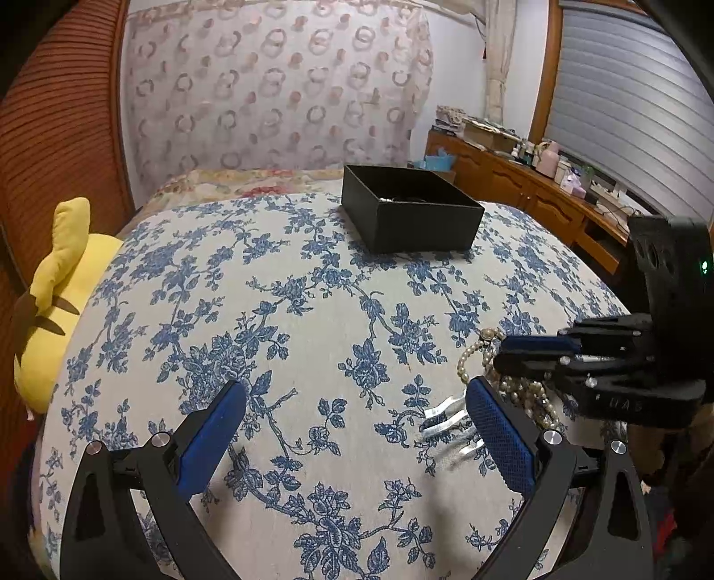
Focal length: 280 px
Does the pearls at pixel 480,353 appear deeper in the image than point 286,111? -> No
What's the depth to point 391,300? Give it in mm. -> 224 mm
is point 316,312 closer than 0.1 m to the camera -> No
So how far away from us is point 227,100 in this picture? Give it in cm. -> 136.4 cm
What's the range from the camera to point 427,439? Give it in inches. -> 5.6 in
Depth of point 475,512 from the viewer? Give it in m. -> 0.107 m
